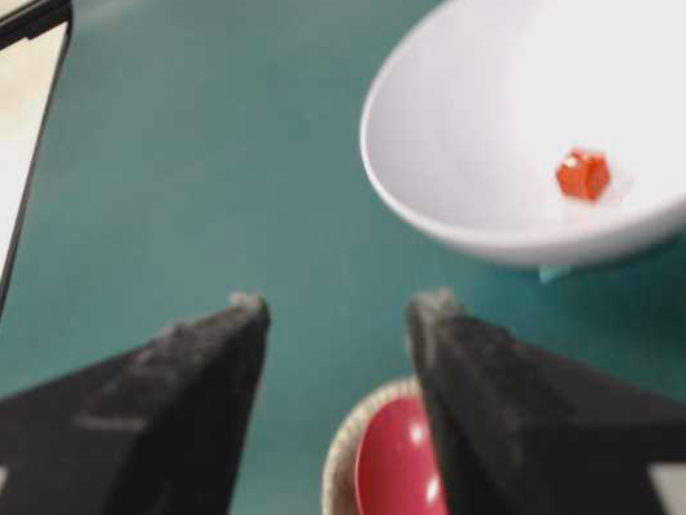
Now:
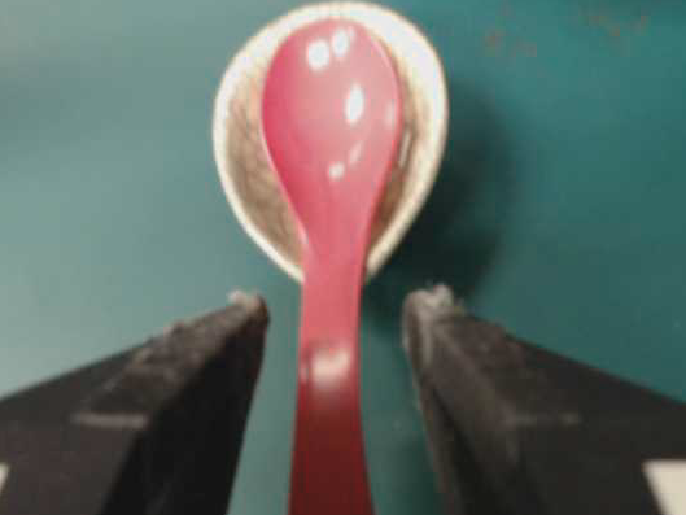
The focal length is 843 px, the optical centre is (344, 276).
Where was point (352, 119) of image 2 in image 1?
[426, 495]
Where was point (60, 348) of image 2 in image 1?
out of view
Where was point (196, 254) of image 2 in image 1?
out of view
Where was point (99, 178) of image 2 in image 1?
out of view
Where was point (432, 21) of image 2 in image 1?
hidden
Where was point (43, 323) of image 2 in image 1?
out of view
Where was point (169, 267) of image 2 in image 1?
out of view
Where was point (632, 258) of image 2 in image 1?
out of view
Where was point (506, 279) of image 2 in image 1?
out of view
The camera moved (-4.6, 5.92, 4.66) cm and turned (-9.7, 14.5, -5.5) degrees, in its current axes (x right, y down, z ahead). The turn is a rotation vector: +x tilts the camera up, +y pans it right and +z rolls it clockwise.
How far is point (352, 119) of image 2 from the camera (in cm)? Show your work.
Match in image 1: (426, 495)
Lens distortion: small
Corrected for the turn = (426, 495) rotated by (9.7, -14.5, 5.5) degrees = (198, 345)
Shift in y = 345 − 119 = 226 px
Pixels from centre = 345 − 276 = 69 px
Depth = (focal length × move down − pixels from centre × move ahead) / shift = (843 × 5.92 − 69 × 4.66) / 226 = (4990.56 − 321.54) / 226 = 4669.02 / 226 = 20.7 cm
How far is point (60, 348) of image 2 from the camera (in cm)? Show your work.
Match in image 1: out of view, so can't triangulate
Depth by eye ≈ 22.3 cm
